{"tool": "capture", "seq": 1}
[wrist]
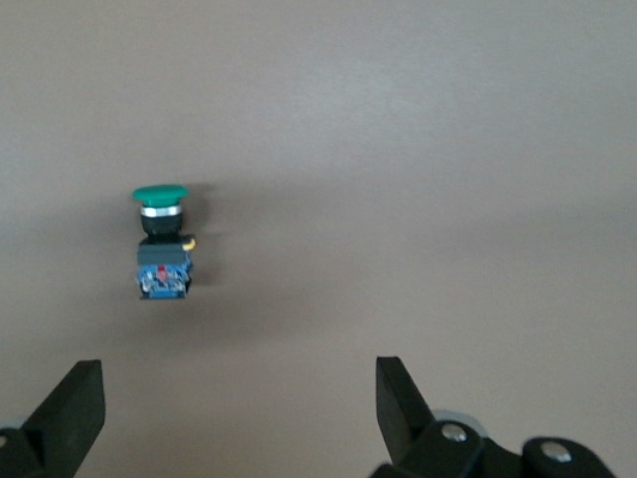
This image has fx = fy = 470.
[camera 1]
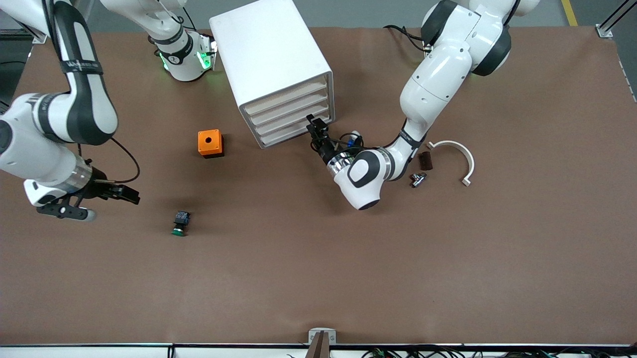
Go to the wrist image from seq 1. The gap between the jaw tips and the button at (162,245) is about 17.7 centimeters.
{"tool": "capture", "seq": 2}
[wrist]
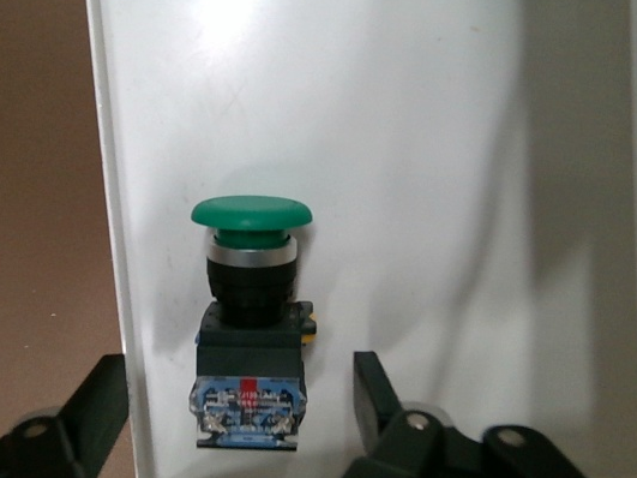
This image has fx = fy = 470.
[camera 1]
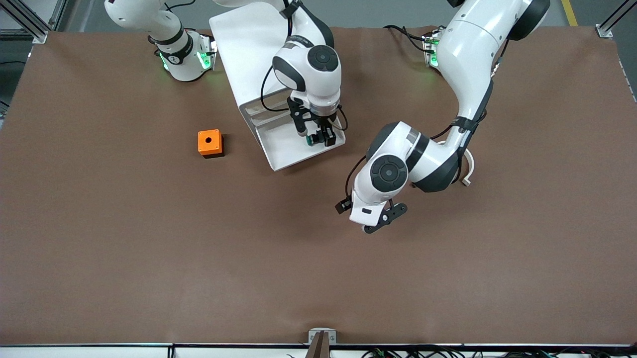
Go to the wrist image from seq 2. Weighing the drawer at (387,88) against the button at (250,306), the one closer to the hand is the button.
